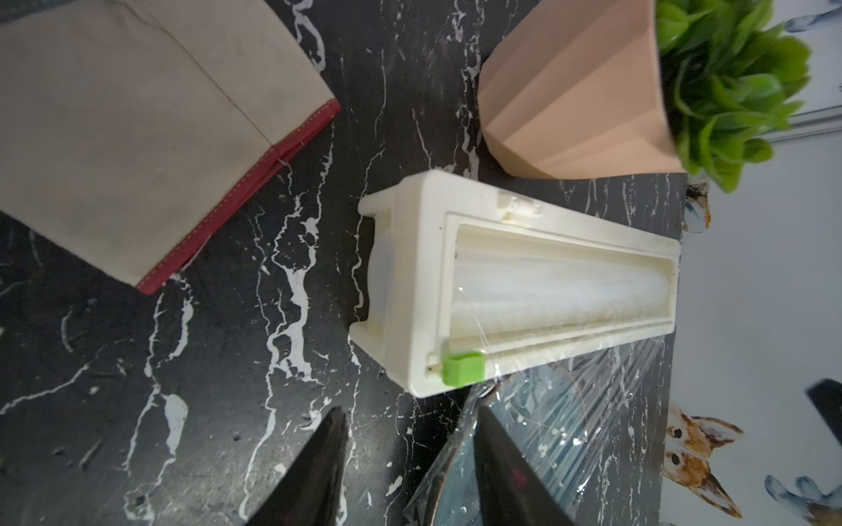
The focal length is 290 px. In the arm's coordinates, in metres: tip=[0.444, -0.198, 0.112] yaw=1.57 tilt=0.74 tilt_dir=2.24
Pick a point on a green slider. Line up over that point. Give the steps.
Green slider: at (463, 368)
Spot straight below the gripper: (315, 343)
Gap right in the image ~ 0.036 m
Gap up in the image ~ 0.004 m
Image right, in the arm's axes = (cos(yaw), sin(yaw)) = (cos(1.57), sin(1.57)) = (0.001, 1.000)
Image up, in the arm's axes = (-sin(yaw), cos(yaw)) = (-1.000, 0.001)
Move = gap right * image right + gap up * image up = 0.036 * (0.001, 1.000) + 0.004 * (-1.000, 0.001) = (-0.004, 0.036) m
Goal = tip + move = (0.444, -0.198) + (-0.004, 0.036) = (0.440, -0.162) m
Length of the move = sqrt((-0.004)**2 + 0.036**2) = 0.036 m
Lined up to begin with (within 0.02 m)? 0.036 >= 0.02, so no
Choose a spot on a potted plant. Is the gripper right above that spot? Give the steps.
Potted plant: at (579, 91)
Spot straight below the gripper: (315, 343)
Gap right in the image ~ 0.117 m
Gap up in the image ~ 0.134 m
Image right, in the arm's axes = (cos(yaw), sin(yaw)) = (cos(1.57), sin(1.57)) = (0.001, 1.000)
Image up, in the arm's axes = (-sin(yaw), cos(yaw)) = (-1.000, 0.001)
Move = gap right * image right + gap up * image up = 0.117 * (0.001, 1.000) + 0.134 * (-1.000, 0.001) = (-0.134, 0.117) m
Goal = tip + move = (0.444, -0.198) + (-0.134, 0.117) = (0.310, -0.081) m
Length of the move = sqrt((-0.134)**2 + 0.117**2) = 0.178 m
Lined up (within 0.02 m)? 0.178 >= 0.02, so no
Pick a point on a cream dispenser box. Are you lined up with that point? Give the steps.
Cream dispenser box: at (510, 282)
Spot straight below the gripper: (315, 343)
Gap right in the image ~ 0.087 m
Gap up in the image ~ 0.035 m
Image right, in the arm's axes = (cos(yaw), sin(yaw)) = (cos(1.57), sin(1.57)) = (0.001, 1.000)
Image up, in the arm's axes = (-sin(yaw), cos(yaw)) = (-1.000, 0.001)
Move = gap right * image right + gap up * image up = 0.087 * (0.001, 1.000) + 0.035 * (-1.000, 0.001) = (-0.035, 0.087) m
Goal = tip + move = (0.444, -0.198) + (-0.035, 0.087) = (0.409, -0.111) m
Length of the move = sqrt((-0.035)**2 + 0.087**2) = 0.094 m
Lined up (within 0.02 m)? 0.094 >= 0.02, so no
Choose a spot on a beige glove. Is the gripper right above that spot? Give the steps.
Beige glove: at (136, 127)
Spot straight below the gripper: (315, 343)
Gap right in the image ~ -0.075 m
Gap up in the image ~ 0.100 m
Image right, in the arm's axes = (cos(yaw), sin(yaw)) = (cos(1.57), sin(1.57)) = (0.001, 1.000)
Image up, in the arm's axes = (-sin(yaw), cos(yaw)) = (-1.000, 0.001)
Move = gap right * image right + gap up * image up = -0.075 * (0.001, 1.000) + 0.100 * (-1.000, 0.001) = (-0.100, -0.075) m
Goal = tip + move = (0.444, -0.198) + (-0.100, -0.075) = (0.344, -0.273) m
Length of the move = sqrt((-0.100)**2 + (-0.075)**2) = 0.125 m
Lined up (within 0.02 m)? 0.125 >= 0.02, so no
